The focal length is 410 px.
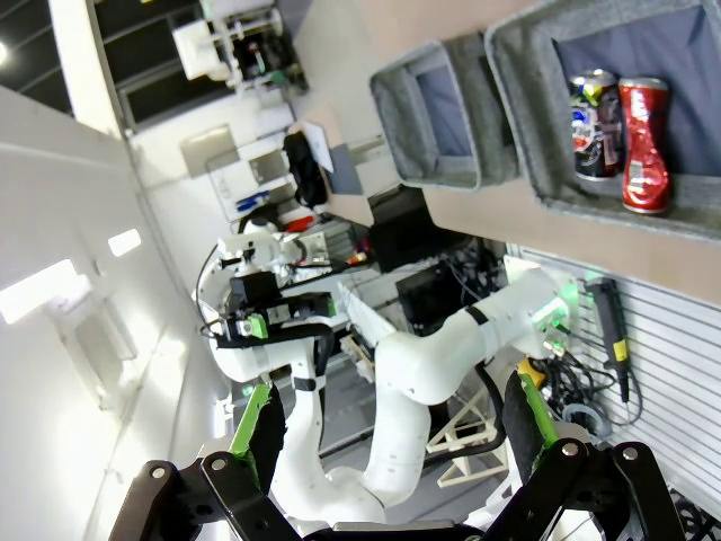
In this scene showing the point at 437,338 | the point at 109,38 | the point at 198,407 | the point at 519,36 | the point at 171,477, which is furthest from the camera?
the point at 109,38

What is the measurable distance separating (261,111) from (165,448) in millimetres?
4856

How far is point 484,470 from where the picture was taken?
2.456 meters

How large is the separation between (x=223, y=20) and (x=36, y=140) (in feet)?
9.222

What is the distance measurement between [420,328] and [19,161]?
3199mm

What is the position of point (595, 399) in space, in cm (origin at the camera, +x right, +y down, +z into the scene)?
(52.7, 26.9, 79.3)

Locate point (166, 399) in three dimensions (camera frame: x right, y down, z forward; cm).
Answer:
(-168.8, 105.4, 324.8)

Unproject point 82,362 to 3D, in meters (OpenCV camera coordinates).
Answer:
(-1.754, 0.529, 2.178)

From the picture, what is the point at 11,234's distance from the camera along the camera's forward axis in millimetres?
1821

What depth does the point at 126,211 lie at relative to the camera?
14.545 ft

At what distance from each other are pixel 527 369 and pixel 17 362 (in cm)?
219.2

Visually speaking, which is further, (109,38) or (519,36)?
(109,38)

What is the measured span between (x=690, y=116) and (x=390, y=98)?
559 millimetres

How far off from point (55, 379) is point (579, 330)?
2415 millimetres

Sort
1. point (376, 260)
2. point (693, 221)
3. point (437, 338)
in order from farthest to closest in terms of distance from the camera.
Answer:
1. point (376, 260)
2. point (437, 338)
3. point (693, 221)

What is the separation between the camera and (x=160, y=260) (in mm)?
5105

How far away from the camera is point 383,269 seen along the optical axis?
1.862 metres

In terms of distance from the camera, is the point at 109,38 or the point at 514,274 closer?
the point at 514,274

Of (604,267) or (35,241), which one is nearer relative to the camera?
(604,267)

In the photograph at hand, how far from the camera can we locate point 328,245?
2.175 meters

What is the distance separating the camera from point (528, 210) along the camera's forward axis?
586mm

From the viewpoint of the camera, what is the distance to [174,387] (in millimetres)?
3596

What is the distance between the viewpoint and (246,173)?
586.6 cm
